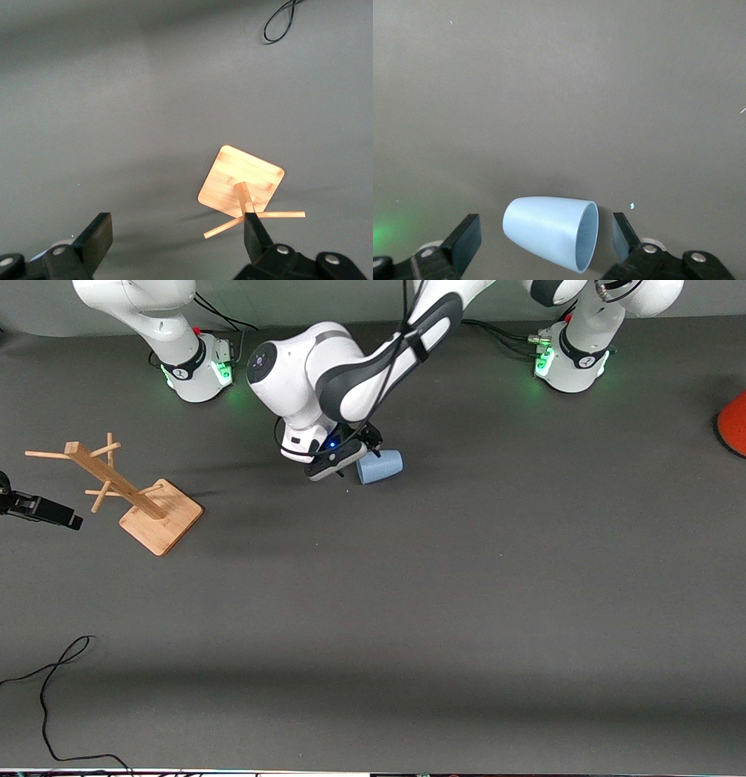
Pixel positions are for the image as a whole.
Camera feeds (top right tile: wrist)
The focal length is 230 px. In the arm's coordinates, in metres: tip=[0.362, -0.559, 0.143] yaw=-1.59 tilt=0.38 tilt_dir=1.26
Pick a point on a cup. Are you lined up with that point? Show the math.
Cup: at (548, 231)
Going straight down, the gripper lands at: (592, 191)
Offset right in the picture ≈ -0.033 m
Offset up in the picture ≈ -0.032 m
Picture right, in the arm's axes = (cos(yaw), sin(yaw)) = (cos(-1.59), sin(-1.59)) = (-0.019, -1.000)
Picture up, in the arm's axes = (-sin(yaw), cos(yaw)) = (1.000, -0.019)
Move = offset right · picture right + offset up · picture up = -0.033 · (-0.019, -1.000) + (-0.032) · (1.000, -0.019) = (-0.031, 0.034) m
Goal = tip + move = (0.362, -0.559) + (-0.031, 0.034) = (0.331, -0.525) m
Distance to move = √((-0.031)² + 0.034²) = 0.046 m
Lined up (within 0.02 m)? 0.046 ≥ 0.02, so no
